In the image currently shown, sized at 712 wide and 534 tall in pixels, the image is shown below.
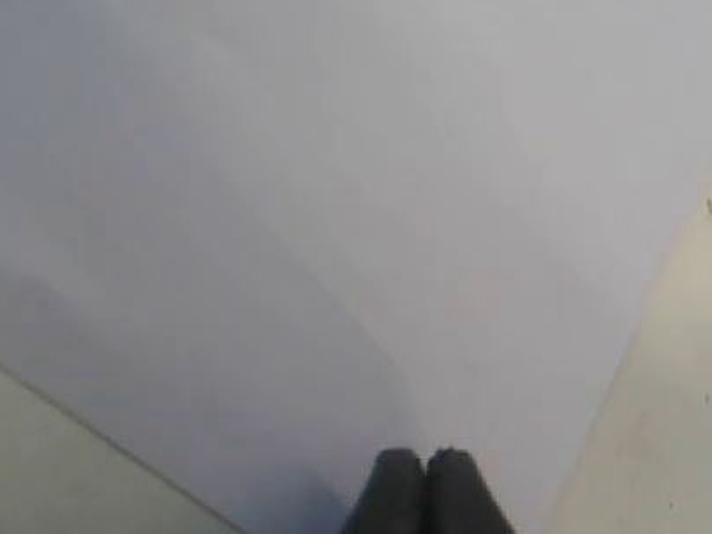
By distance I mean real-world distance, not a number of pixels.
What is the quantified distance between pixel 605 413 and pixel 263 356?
7.0cm

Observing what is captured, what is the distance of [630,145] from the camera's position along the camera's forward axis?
17.2 cm

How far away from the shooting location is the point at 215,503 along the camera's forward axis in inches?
4.66

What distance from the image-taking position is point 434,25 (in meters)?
0.149

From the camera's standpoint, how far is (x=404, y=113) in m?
0.144

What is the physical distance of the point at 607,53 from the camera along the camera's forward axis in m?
0.172

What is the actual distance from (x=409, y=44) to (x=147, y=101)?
4.7cm

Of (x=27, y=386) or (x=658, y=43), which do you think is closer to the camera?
(x=27, y=386)

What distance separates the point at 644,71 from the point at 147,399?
4.79 inches

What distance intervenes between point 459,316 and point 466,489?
0.153 ft

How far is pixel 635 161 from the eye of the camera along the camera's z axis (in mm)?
173

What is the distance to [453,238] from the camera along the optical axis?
5.74 inches

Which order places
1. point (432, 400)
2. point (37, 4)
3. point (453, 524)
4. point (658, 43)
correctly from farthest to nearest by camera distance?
1. point (658, 43)
2. point (432, 400)
3. point (37, 4)
4. point (453, 524)

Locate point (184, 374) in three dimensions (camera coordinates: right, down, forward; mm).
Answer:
(-23, 14, 118)

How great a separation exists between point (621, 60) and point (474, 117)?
1.70 inches

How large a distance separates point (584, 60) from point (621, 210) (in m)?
0.030

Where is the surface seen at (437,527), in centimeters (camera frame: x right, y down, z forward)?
(0.9, 2.8, 9.3)

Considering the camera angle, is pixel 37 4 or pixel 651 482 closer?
pixel 37 4

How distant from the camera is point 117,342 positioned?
0.114 metres

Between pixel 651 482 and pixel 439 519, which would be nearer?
pixel 439 519

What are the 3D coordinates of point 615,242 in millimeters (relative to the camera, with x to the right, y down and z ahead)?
(51, -5, 166)

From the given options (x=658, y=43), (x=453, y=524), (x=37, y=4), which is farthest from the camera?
(x=658, y=43)

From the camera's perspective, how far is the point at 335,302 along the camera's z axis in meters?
0.132
